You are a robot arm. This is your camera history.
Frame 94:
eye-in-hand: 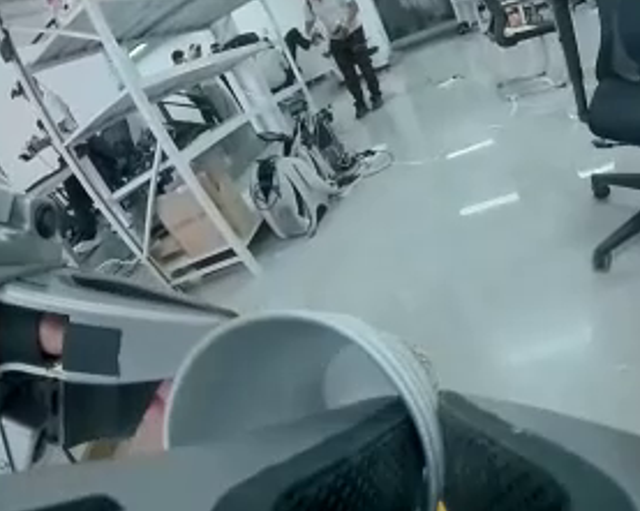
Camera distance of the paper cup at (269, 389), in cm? 12.7 centimetres
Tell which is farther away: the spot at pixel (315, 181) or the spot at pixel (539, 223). The spot at pixel (315, 181)
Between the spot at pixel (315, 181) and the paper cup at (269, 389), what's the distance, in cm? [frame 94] 185.3 centimetres
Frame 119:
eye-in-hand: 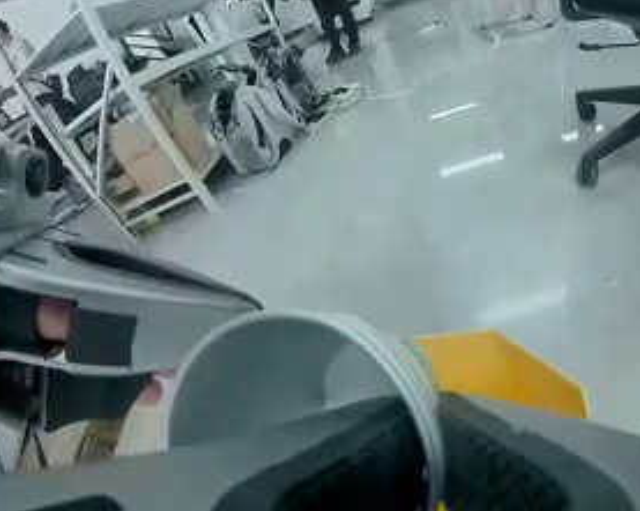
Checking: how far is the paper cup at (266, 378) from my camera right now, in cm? 12.6 centimetres
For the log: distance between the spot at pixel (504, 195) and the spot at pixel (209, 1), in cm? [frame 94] 227.3 centimetres
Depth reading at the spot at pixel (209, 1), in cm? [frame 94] 207.4 centimetres
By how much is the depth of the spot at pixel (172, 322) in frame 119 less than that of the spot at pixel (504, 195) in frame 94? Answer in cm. 112.7 centimetres
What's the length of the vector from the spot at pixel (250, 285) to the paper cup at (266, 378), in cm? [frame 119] 96.8 centimetres
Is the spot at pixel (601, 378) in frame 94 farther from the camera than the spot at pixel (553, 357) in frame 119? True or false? True
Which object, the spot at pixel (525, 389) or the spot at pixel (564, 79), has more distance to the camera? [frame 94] The spot at pixel (564, 79)
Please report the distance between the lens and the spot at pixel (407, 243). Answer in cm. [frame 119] 85.4 centimetres
